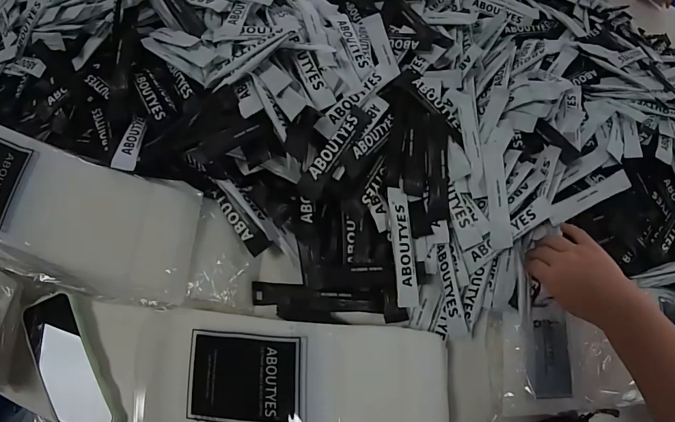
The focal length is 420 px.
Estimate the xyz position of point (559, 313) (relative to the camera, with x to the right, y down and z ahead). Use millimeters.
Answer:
(237, 115, 400)

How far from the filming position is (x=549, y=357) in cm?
37.9

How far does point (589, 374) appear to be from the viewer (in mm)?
341

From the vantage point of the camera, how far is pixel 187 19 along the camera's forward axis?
447 millimetres

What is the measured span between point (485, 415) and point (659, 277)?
254 mm

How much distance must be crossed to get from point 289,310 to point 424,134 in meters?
0.236

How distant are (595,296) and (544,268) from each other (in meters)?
0.068

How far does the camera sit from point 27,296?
36.2 cm

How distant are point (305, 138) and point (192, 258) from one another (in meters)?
0.164

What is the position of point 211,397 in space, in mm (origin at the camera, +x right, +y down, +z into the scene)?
(-118, 169, 343)

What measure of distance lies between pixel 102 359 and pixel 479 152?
470 millimetres

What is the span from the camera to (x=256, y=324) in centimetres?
37.2

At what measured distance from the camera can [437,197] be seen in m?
0.441

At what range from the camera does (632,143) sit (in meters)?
0.414

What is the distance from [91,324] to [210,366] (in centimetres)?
15.2

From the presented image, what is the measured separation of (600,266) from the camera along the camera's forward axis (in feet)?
1.080

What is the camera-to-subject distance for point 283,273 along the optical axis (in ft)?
1.387

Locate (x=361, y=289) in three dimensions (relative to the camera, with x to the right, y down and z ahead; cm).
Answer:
(2.3, 8.1, 42.6)
